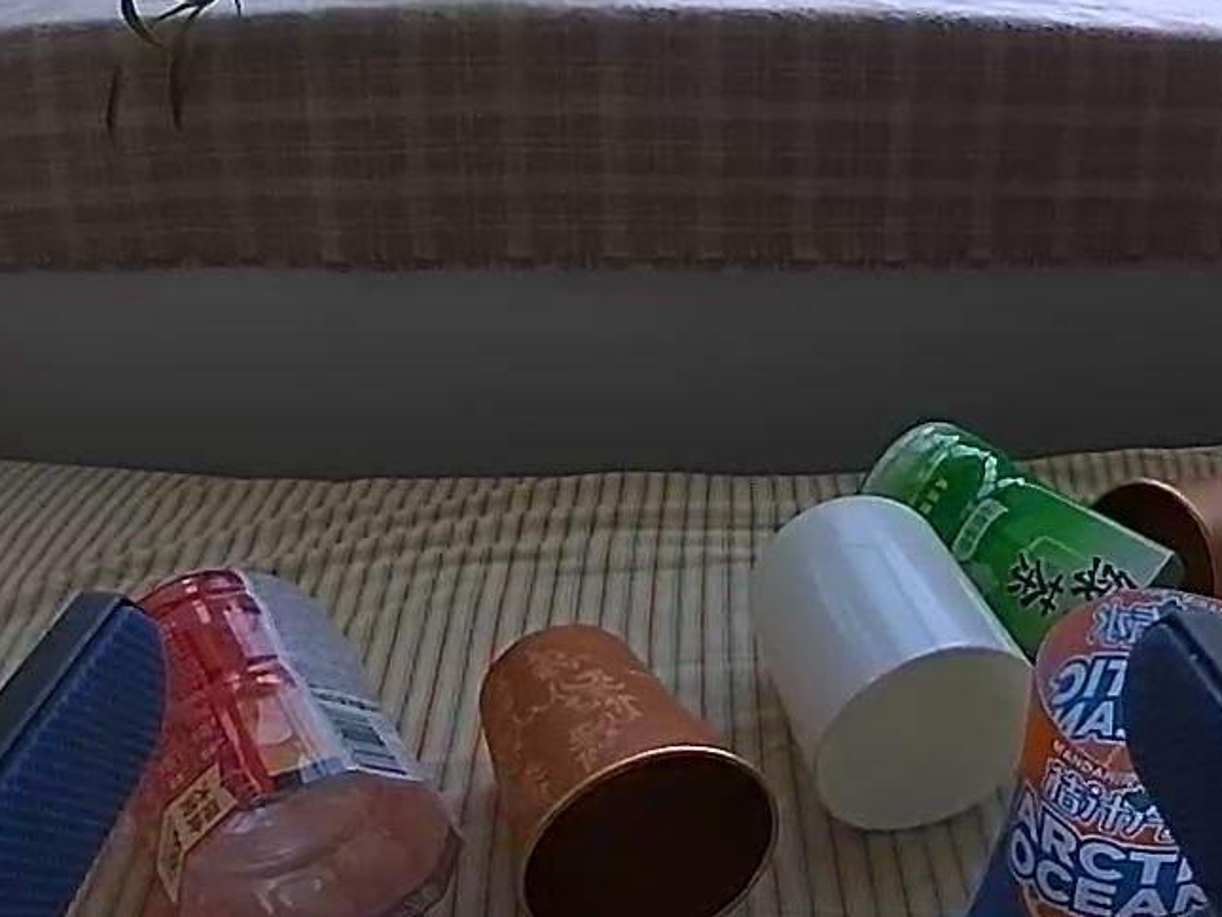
From where this photo was taken, how far away is the matte brown paper cup at (645,832)? No need to be exact.

0.30 m

Checking: how far is the white cup at (897,677) from the green bottle at (1024,540)? No need to be exact.

0.10 m

Estimate how far from the lens the green bottle at (1024,540) is. No need to be exact.

0.38 m

How wide is the white cup at (897,677) from the gripper's point of view? No need to be exact.

0.06 m

